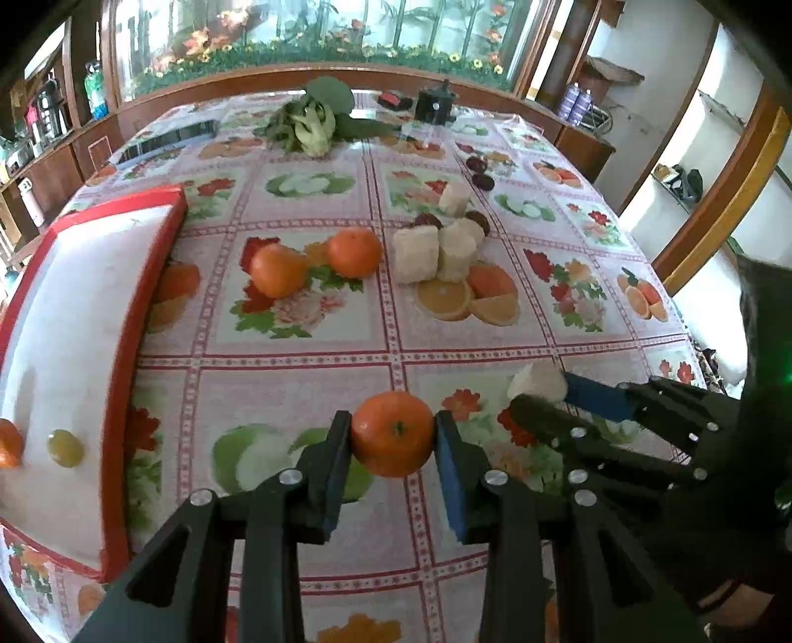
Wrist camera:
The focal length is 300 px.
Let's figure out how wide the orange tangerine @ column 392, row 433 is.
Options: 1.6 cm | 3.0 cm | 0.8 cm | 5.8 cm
3.0 cm
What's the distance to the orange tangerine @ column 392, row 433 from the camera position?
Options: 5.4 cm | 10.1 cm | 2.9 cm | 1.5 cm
10.1 cm
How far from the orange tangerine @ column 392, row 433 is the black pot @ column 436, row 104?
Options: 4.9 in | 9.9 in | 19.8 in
19.8 in
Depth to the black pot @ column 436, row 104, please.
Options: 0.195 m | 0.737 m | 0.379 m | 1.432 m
0.379 m
